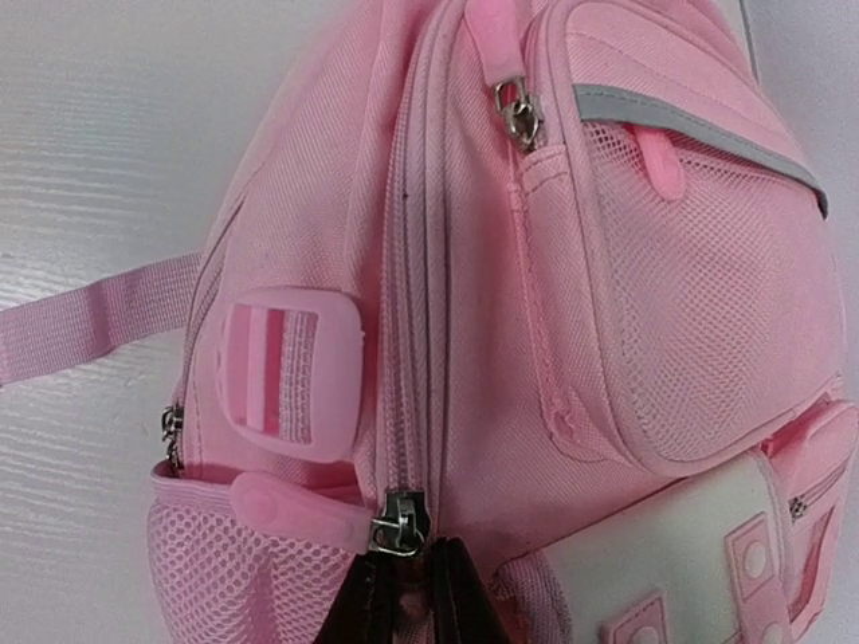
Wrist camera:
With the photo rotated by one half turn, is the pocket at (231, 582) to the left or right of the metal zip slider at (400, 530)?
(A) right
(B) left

A

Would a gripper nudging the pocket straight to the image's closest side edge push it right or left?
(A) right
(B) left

B

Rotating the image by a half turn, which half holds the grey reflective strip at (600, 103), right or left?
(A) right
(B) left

B

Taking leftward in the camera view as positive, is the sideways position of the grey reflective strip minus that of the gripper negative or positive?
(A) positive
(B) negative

B

